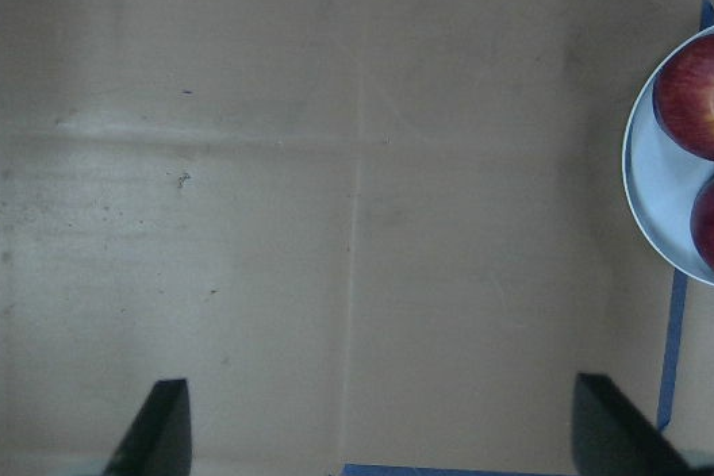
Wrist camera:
In the tool frame, the apple at pixel (709, 84) is offset from the fingertips by 200 mm right, 84 mm up and 206 mm forward.
